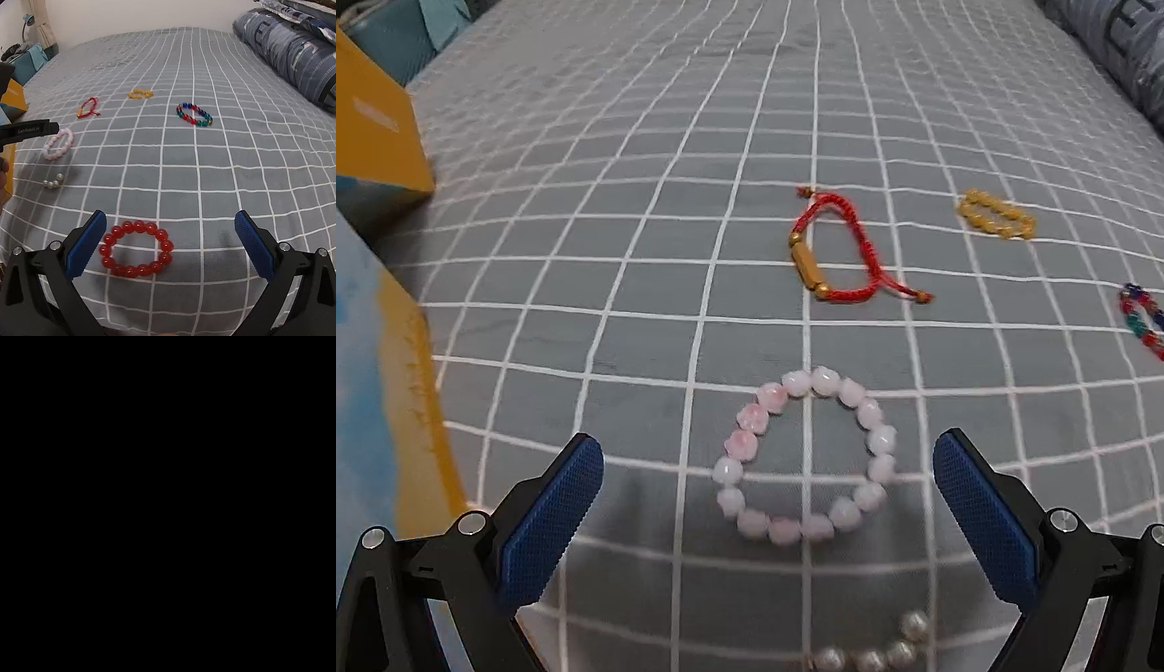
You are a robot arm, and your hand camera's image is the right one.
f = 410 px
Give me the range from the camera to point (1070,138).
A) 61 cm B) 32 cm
B

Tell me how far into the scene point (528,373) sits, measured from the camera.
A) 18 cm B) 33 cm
A

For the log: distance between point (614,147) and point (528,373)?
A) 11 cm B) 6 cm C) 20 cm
C

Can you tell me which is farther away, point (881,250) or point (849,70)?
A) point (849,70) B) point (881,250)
A

